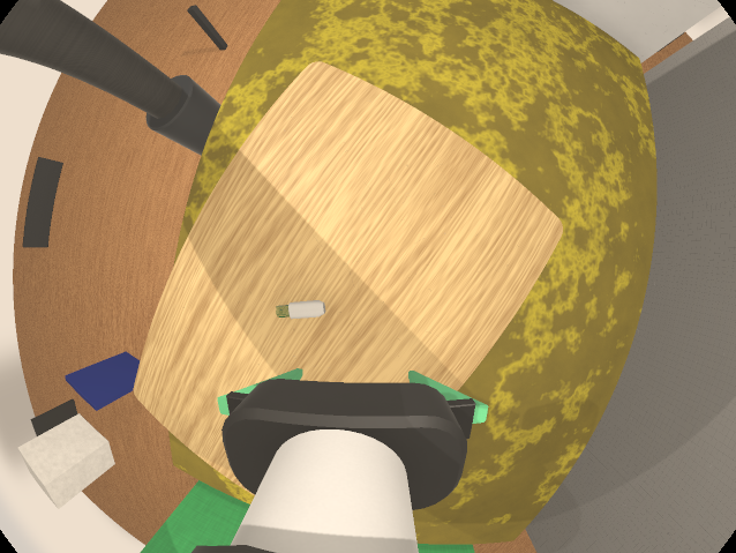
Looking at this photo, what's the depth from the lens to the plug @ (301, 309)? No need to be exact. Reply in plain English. 269 mm.
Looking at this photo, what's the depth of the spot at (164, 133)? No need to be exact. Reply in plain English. 274 mm.
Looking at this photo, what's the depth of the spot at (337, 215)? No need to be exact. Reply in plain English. 275 mm.
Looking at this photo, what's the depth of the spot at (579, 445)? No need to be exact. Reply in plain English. 281 mm.
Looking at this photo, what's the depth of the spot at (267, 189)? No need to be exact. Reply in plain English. 277 mm.
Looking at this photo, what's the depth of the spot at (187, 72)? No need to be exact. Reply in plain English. 1147 mm.
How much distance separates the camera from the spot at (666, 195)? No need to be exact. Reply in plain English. It's roughly 260 mm from the lens.
